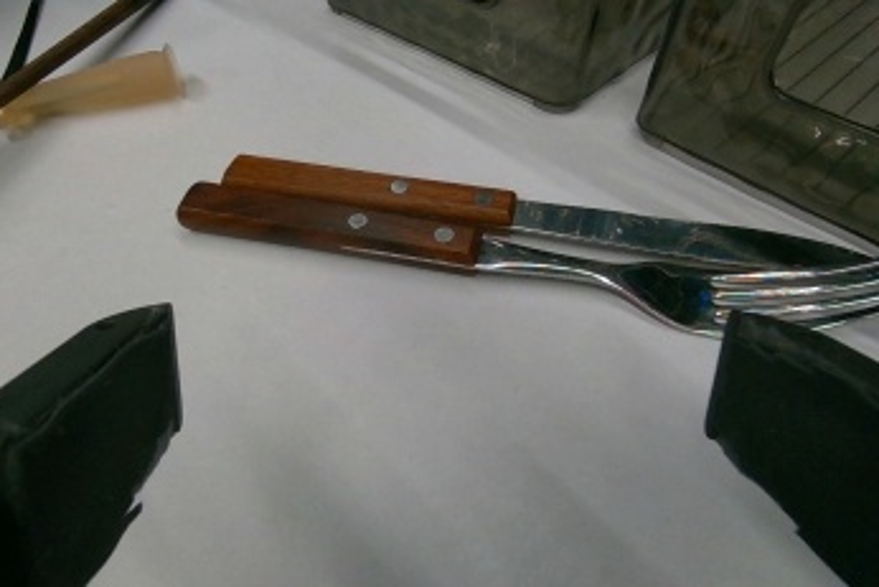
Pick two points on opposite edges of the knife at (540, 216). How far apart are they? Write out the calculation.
Real span ≈ 18.6 cm
Opposite edges: (226, 168), (854, 264)
Span in pixels = √((854 − 226)² + (264 − 168)²) = 635 px
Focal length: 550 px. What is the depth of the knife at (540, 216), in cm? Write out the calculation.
Distance = focal length × real span / span in pixels = 550 × 18.6 / 635 = 16.1 cm
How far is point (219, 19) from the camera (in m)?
0.281
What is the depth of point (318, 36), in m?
0.261
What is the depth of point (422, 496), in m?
0.123
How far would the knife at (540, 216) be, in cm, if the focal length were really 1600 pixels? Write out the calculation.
Distance = focal length × real span / span in pixels = 1600 × 18.6 / 635 = 46.9 cm
